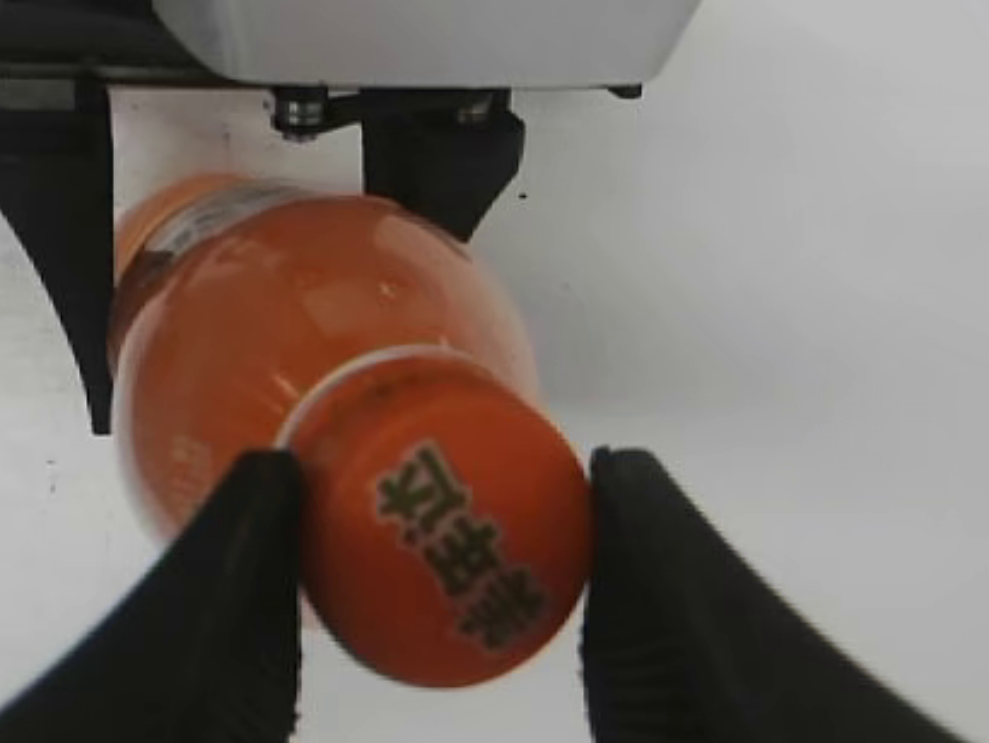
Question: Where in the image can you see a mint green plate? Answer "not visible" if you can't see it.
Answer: not visible

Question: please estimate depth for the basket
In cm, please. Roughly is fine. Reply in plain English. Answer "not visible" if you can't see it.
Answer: not visible

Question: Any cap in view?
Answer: yes

